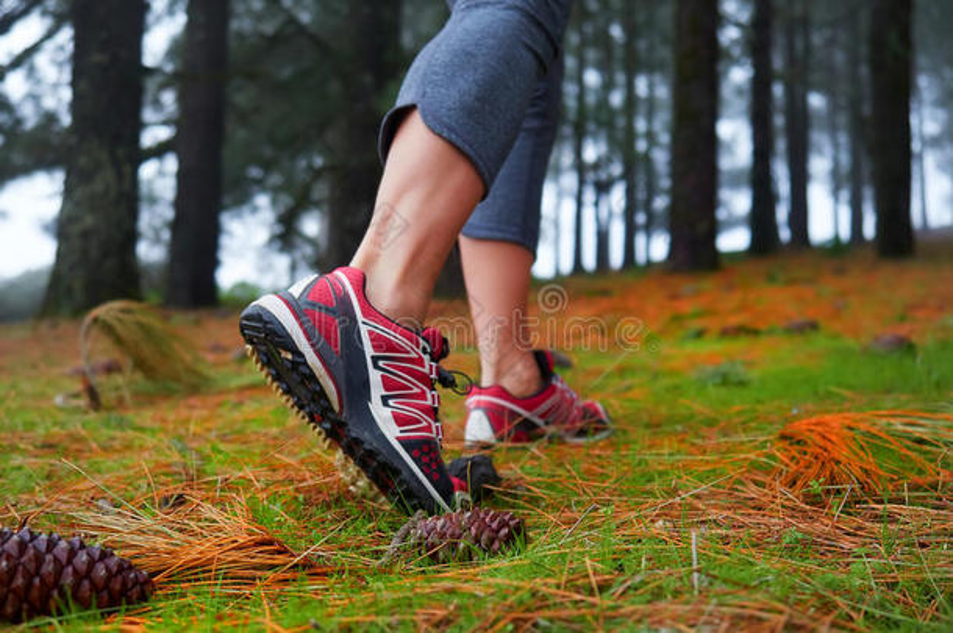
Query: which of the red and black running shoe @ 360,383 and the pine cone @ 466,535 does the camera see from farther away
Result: red and black running shoe
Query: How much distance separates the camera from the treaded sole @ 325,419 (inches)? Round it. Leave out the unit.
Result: 27
